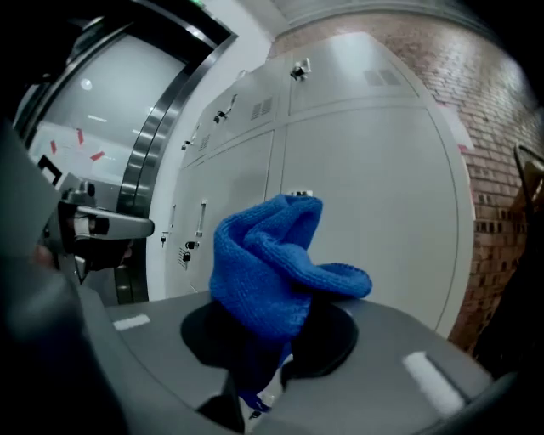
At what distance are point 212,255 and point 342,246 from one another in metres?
0.28

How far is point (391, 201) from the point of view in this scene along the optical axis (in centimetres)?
12.3

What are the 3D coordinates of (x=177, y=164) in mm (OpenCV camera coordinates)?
(-510, -284, 568)

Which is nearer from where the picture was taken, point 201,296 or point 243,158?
point 201,296

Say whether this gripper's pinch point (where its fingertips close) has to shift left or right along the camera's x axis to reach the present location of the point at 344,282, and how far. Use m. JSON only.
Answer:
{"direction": "right", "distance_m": 0.046}

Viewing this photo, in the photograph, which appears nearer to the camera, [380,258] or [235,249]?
[235,249]

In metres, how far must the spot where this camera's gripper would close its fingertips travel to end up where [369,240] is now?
0.13

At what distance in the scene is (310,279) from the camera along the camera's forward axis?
0.06 meters

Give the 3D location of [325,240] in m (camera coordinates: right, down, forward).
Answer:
(0.071, 0.031, 0.162)

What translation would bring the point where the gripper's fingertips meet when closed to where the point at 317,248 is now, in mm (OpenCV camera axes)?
(68, -11, 60)

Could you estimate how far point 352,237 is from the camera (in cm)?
14.5

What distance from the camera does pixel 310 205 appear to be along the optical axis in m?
0.09

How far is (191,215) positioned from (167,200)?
0.32 meters

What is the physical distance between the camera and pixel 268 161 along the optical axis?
0.24 meters

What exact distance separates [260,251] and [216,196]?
0.30 m

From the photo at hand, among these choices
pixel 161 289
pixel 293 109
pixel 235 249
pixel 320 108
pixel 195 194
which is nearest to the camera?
pixel 235 249

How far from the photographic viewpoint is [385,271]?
116 millimetres

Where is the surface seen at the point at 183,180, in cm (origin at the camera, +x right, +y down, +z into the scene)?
(-40.2, -16.6, 50.0)

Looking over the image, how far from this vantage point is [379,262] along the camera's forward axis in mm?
122

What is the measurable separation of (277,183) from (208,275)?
0.913 ft

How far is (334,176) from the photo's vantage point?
167 millimetres

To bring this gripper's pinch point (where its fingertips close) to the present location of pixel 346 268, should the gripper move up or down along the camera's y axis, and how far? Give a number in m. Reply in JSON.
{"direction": "up", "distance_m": 0.021}

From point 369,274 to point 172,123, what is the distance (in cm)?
98.6

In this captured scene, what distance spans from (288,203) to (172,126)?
2.859 feet

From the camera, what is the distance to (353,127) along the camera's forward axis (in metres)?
0.16

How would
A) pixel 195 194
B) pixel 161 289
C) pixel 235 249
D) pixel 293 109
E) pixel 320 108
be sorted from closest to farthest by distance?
pixel 235 249 → pixel 320 108 → pixel 293 109 → pixel 195 194 → pixel 161 289

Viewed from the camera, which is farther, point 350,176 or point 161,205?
point 161,205
